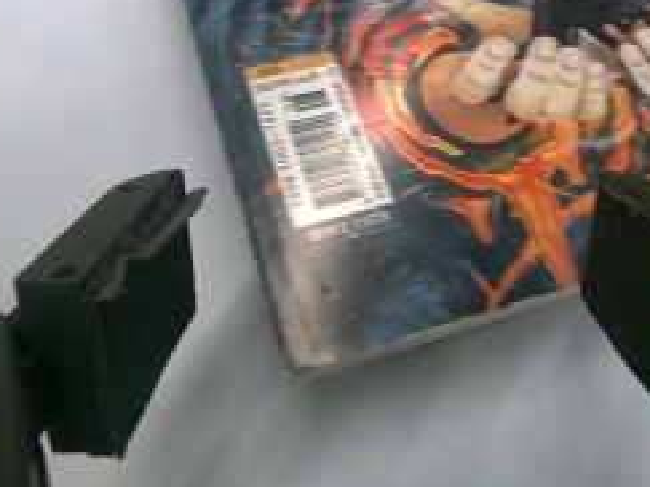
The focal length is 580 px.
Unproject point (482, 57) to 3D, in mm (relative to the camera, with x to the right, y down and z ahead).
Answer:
(36, -42, 128)

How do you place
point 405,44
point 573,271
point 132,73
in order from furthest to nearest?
point 132,73 > point 405,44 > point 573,271

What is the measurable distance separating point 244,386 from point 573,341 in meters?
0.072

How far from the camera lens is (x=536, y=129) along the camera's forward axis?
119 millimetres

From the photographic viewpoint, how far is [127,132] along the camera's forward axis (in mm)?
146

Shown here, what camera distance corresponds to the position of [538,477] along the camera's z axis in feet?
0.382

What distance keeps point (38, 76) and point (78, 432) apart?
115 millimetres

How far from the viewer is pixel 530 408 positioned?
12.2 centimetres

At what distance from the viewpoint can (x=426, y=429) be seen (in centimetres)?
12.0

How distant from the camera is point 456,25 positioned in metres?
0.132

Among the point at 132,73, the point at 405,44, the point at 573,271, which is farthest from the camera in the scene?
the point at 132,73

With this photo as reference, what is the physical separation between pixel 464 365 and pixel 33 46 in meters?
0.138

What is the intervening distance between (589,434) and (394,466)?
0.137ft

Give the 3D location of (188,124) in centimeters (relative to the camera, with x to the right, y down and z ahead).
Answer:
(-3.4, -3.0, 14.8)

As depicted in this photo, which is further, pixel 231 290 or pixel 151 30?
pixel 151 30

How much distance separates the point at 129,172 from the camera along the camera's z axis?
14.2cm

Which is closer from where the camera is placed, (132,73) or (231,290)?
(231,290)

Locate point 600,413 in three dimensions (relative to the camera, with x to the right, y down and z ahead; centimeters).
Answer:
(5.8, 3.6, 12.2)

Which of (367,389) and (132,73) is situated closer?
(367,389)

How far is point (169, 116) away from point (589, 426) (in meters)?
0.122

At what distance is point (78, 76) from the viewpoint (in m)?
0.153

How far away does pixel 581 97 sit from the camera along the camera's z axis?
0.405ft

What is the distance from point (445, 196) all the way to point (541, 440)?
0.179 ft
